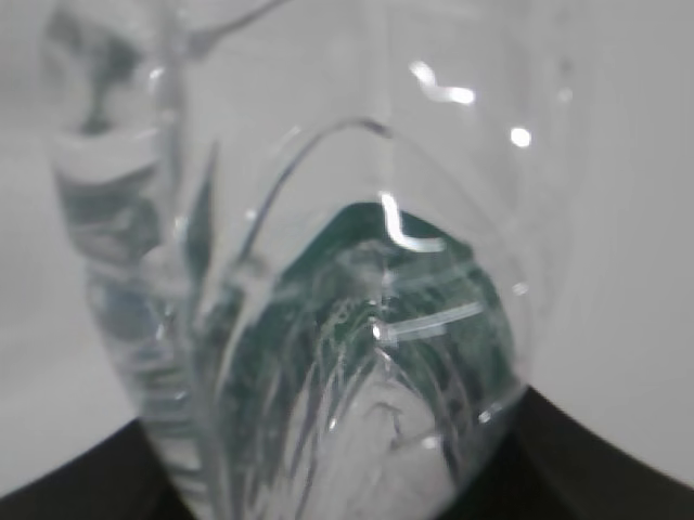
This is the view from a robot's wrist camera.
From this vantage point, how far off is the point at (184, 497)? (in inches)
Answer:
The point at (184, 497) sits about 2.8in away.
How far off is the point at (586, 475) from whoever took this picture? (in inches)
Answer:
Around 2.6in.
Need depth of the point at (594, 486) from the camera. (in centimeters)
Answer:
It's 6.3cm away.
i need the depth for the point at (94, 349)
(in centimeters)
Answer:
25.0cm from the camera.
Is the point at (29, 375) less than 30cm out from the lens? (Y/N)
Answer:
Y
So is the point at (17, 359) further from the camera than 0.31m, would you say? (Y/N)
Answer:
N
